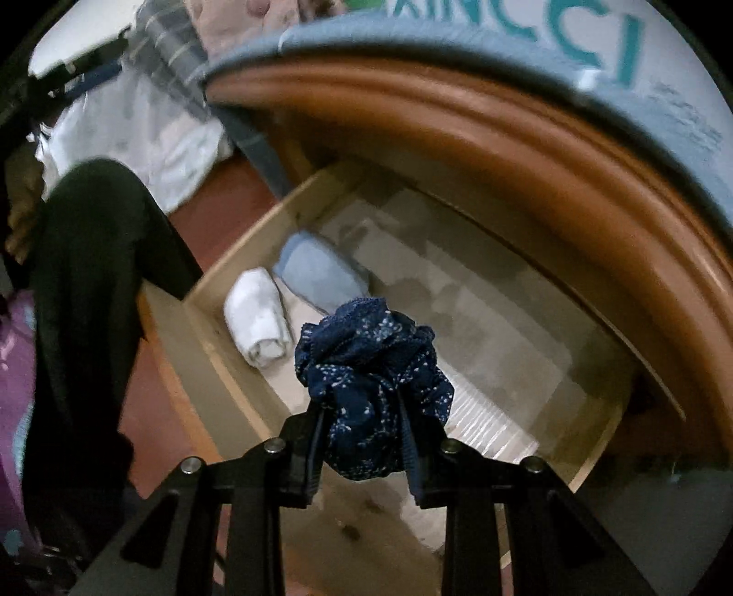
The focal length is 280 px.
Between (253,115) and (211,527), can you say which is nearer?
(211,527)

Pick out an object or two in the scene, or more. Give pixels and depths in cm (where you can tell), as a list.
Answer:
- rolled white garment (257, 316): 27.6 cm
- open wooden drawer (220, 366)
- folded grey-blue garment (316, 271): 29.4 cm

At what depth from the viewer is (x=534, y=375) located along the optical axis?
0.803 feet

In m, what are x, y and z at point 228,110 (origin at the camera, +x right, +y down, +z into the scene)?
(-0.134, -0.207, 0.203)

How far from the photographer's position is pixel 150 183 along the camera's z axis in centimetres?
77.3

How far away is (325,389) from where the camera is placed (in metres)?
0.099

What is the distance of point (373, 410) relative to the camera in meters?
0.095

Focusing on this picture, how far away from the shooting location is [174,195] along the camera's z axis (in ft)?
2.806

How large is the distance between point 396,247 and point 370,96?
234mm

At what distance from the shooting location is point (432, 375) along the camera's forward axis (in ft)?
0.367

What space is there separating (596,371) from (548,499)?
0.271 meters

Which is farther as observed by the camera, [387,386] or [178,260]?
[178,260]

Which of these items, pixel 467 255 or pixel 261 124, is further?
pixel 467 255

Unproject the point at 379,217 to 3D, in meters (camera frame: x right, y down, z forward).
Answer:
(0.023, -0.128, 0.348)

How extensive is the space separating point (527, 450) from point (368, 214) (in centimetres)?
33.5

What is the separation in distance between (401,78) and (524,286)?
0.264m

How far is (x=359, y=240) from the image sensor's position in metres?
0.341

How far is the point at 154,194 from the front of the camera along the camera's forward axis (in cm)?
81.0
